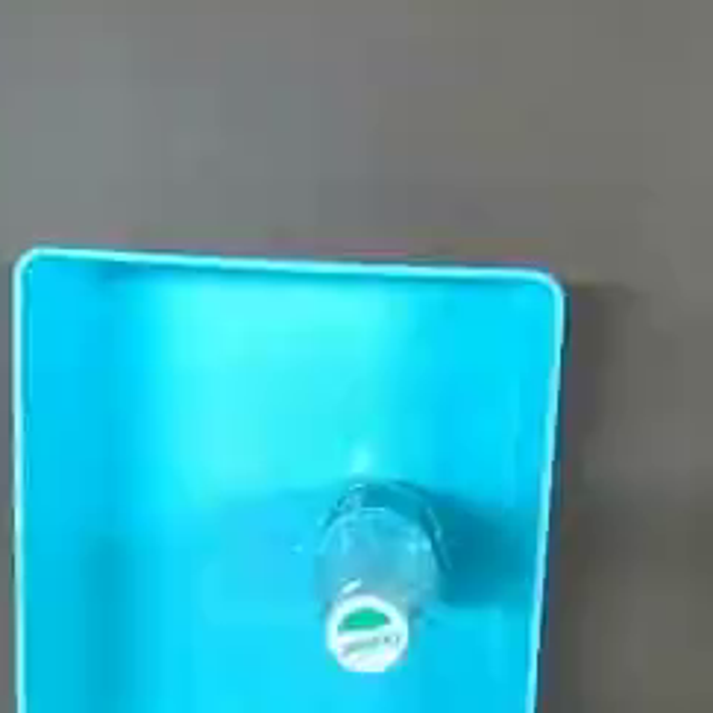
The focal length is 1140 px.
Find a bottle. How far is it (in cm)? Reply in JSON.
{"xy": [379, 553], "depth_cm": 49.3}
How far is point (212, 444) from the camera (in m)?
0.61
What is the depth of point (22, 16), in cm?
58.1
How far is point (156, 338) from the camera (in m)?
0.60
